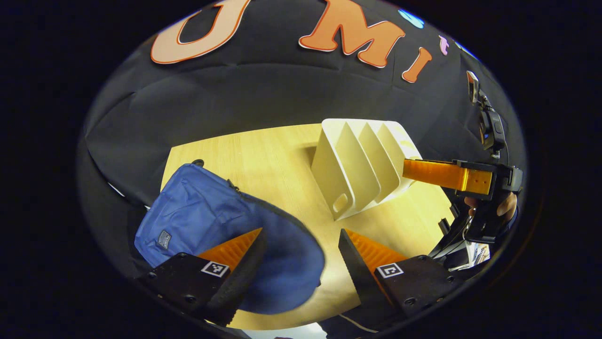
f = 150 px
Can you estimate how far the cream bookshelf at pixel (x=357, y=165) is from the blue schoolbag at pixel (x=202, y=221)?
40.4 cm.
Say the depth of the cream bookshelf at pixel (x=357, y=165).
38.0 cm.
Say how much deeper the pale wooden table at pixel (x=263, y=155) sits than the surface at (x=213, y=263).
44.3 cm.
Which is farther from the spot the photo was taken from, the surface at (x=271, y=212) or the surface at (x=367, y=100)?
The surface at (x=367, y=100).
